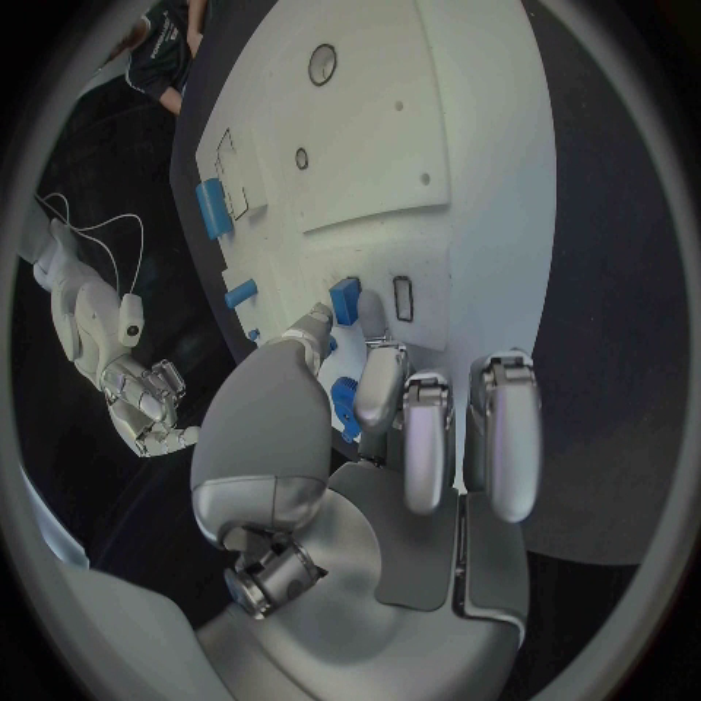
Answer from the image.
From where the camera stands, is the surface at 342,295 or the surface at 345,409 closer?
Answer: The surface at 342,295 is nearer the lens.
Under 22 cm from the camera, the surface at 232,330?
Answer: Nope
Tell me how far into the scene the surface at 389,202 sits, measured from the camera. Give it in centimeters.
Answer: It's about 9.3 cm away.
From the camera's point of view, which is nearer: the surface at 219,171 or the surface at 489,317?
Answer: The surface at 489,317 sits closer.
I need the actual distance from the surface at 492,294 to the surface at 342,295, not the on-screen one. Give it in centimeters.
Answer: The distance is about 8.7 cm.
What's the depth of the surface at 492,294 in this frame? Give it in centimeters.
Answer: Roughly 8.9 cm.
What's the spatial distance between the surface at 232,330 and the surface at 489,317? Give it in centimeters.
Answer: About 50.3 cm, straight-line.
